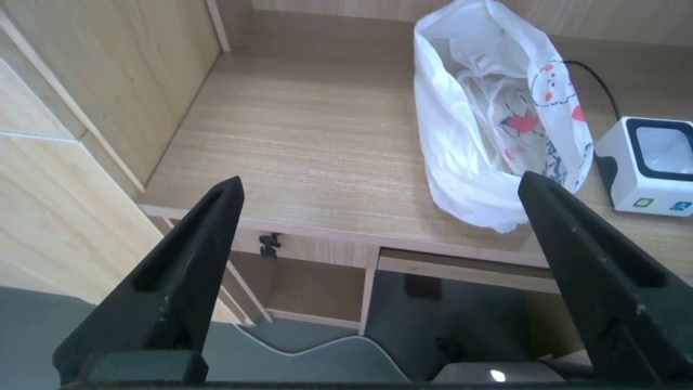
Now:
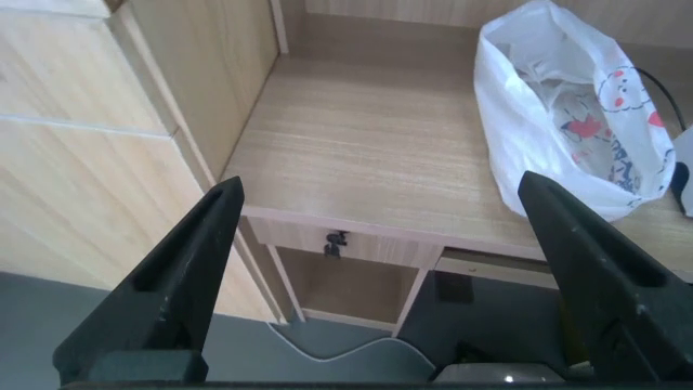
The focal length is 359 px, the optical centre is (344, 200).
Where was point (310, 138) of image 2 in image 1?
[244, 138]
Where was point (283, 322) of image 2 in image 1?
[248, 322]
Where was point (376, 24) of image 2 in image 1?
[323, 20]
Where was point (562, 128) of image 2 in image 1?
[501, 123]
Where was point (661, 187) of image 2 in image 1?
[577, 182]
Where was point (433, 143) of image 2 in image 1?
[370, 141]
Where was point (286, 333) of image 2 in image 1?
[253, 332]
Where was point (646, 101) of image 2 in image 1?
[571, 95]
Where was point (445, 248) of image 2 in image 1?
[381, 248]
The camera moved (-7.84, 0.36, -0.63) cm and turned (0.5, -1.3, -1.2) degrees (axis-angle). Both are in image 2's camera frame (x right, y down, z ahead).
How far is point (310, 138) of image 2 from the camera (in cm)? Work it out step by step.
Match in image 1: (244, 138)
Lens distortion: small
With the camera's turn undone = (244, 138) rotated by (-0.5, 1.3, 1.2) degrees = (254, 140)
Parallax in x = 254 - 310 = -56 px
Pixels from centre = 254 - 344 = -90 px
Depth = (focal length × move right - pixels from centre × move ahead) / parallax = (359 × (-7.84) - (-90) × (-0.63)) / (-56) = (-2814.56 - 56.7) / (-56) = -2871.26 / (-56) = 51.3 cm
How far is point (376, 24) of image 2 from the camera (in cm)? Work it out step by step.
Match in image 1: (323, 20)
Lens distortion: small
With the camera's turn undone = (323, 20) rotated by (-0.5, 1.3, 1.2) degrees = (335, 24)
Parallax in x = 335 - 376 = -41 px
Pixels from centre = 335 - 344 = -9 px
Depth = (focal length × move right - pixels from centre × move ahead) / parallax = (359 × (-7.84) - (-9) × (-0.63)) / (-41) = (-2814.56 - 5.67) / (-41) = -2820.23 / (-41) = 68.8 cm
